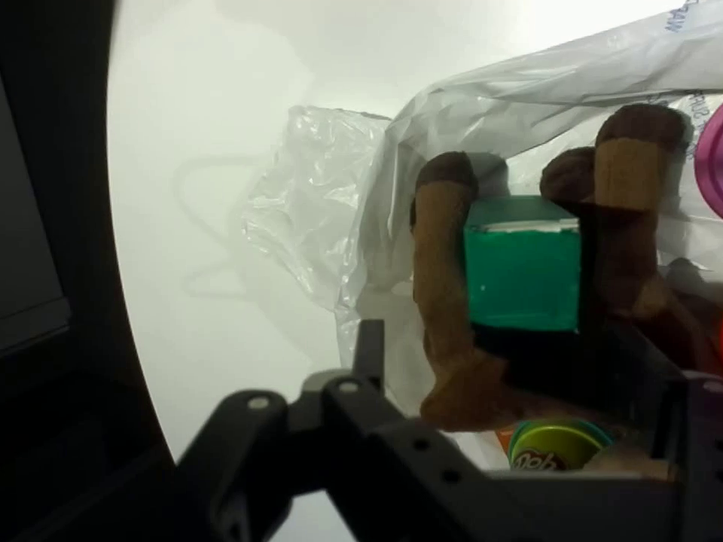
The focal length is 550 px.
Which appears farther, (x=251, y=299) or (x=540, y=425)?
(x=251, y=299)

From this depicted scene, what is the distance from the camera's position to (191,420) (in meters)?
0.517

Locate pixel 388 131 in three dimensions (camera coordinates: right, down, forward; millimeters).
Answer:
(13, -65, 255)

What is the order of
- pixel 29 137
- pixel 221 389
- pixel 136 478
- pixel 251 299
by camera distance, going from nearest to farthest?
pixel 251 299 → pixel 221 389 → pixel 136 478 → pixel 29 137

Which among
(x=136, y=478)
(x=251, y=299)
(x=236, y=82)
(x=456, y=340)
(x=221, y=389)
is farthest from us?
(x=136, y=478)

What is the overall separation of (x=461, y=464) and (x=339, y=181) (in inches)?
10.24

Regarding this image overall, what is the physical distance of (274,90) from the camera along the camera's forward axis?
341mm

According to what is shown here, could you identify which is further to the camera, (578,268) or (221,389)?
(221,389)

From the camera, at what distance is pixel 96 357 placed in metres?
2.170

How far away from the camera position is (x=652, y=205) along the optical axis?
0.206 meters

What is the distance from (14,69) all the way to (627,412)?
2.227 meters

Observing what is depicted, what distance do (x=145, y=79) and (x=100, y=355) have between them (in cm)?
198.7

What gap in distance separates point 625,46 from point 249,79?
227 mm

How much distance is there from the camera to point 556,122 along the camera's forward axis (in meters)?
0.245

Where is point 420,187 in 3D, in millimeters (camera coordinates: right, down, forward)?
(27, -37, 247)

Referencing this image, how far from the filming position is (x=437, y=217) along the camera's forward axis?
0.235 m

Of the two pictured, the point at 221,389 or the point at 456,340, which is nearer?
the point at 456,340

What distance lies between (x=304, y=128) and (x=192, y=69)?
10.1cm

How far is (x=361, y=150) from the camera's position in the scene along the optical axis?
1.039 ft

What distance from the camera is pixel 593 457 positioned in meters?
0.201

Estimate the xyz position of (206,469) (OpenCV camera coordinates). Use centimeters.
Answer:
(-2.6, 3.4, 9.6)

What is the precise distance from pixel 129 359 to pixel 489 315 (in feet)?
6.780

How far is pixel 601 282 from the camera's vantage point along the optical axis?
0.652 feet
